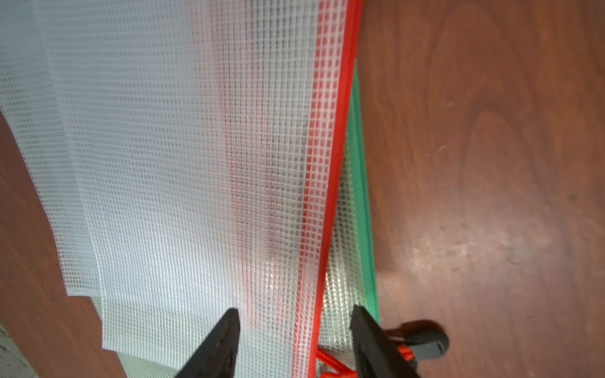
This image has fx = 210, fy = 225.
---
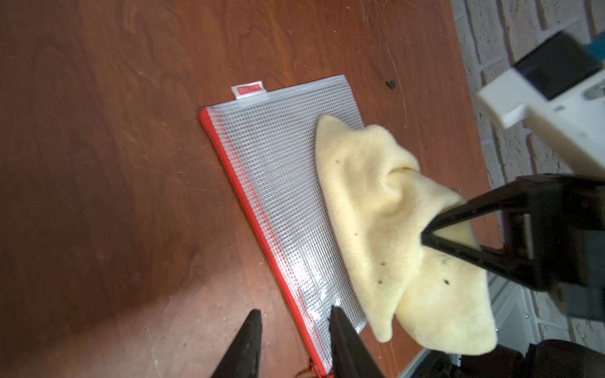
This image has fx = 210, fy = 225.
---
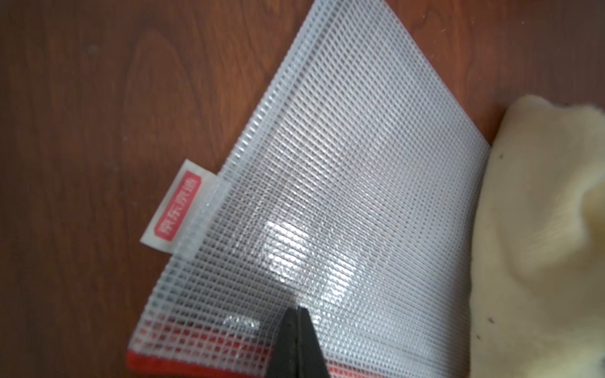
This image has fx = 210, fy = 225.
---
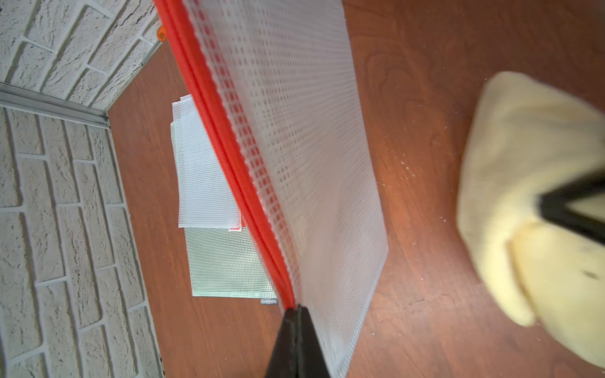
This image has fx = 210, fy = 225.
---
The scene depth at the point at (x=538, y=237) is 0.156 m.
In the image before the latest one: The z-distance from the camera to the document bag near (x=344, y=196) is 0.105 m.
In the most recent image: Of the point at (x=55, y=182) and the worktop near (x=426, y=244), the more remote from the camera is the point at (x=55, y=182).
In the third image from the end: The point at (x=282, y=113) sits 0.203 m from the camera.
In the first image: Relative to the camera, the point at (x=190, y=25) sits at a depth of 0.100 m.
